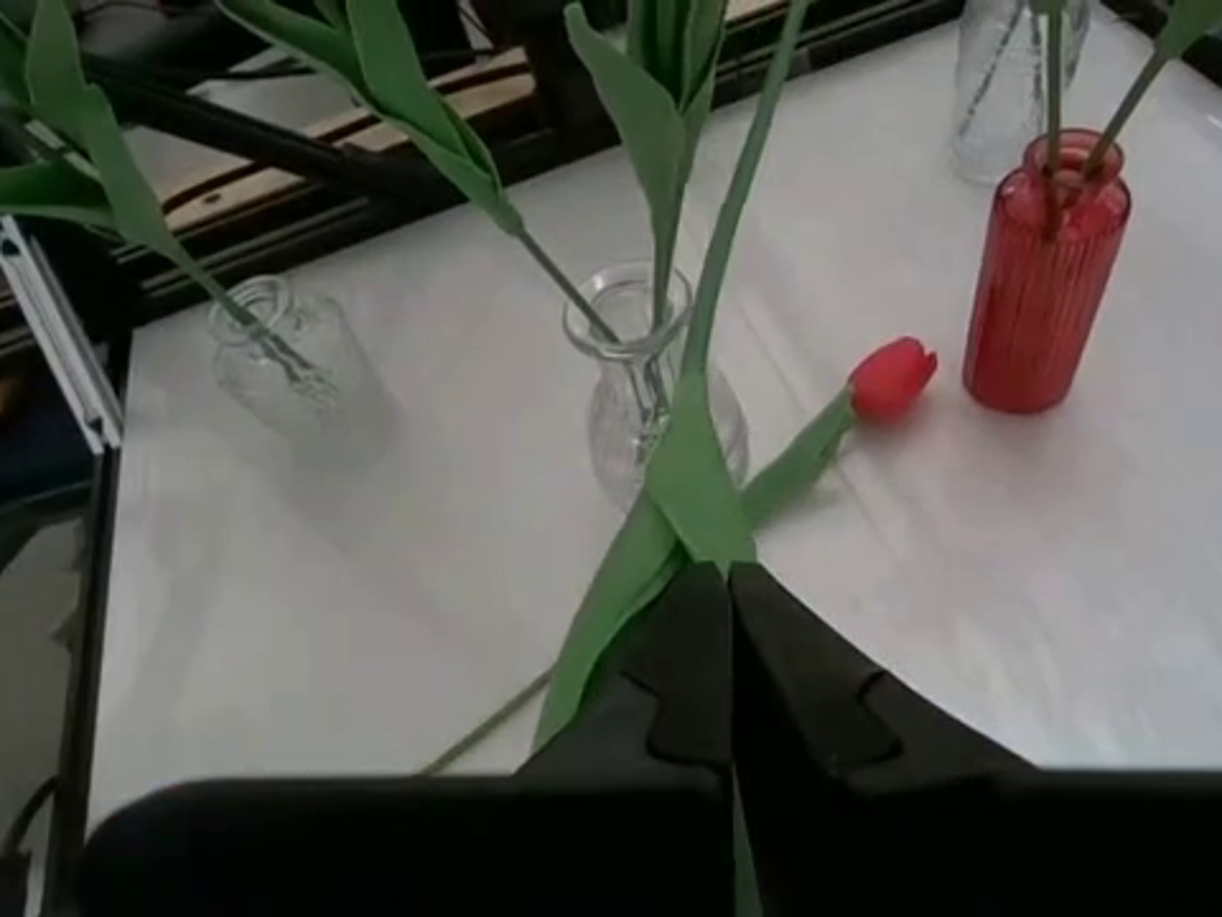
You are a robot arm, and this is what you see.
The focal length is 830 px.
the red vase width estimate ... 5.0 cm
